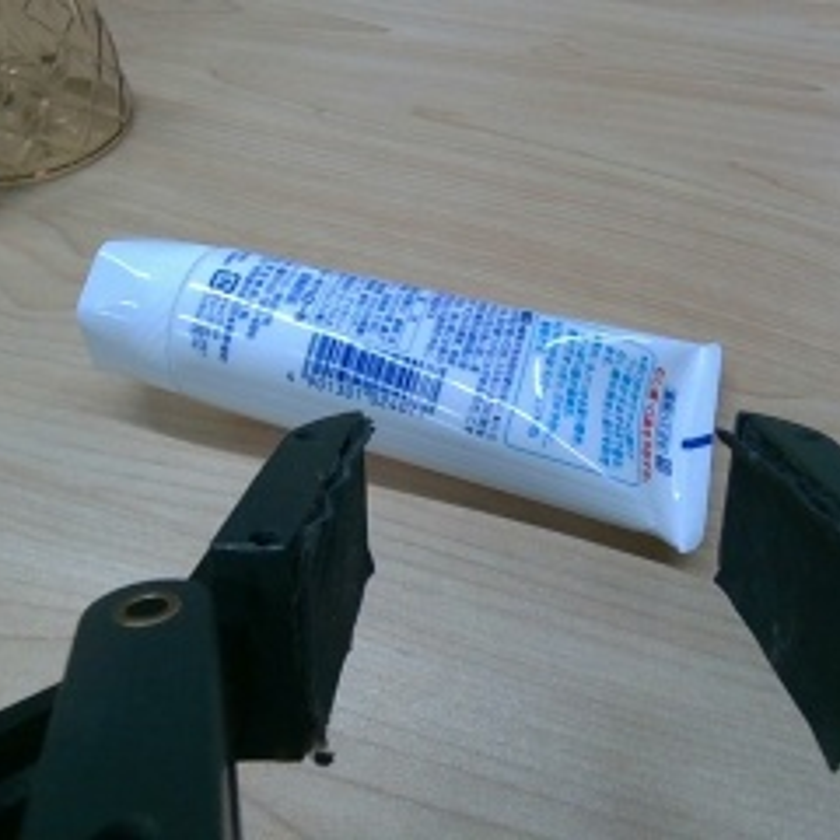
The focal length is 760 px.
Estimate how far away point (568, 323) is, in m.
0.189
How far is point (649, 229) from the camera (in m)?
0.241
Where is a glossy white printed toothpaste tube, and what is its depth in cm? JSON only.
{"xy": [407, 376], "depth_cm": 17.3}
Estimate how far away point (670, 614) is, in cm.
16.6
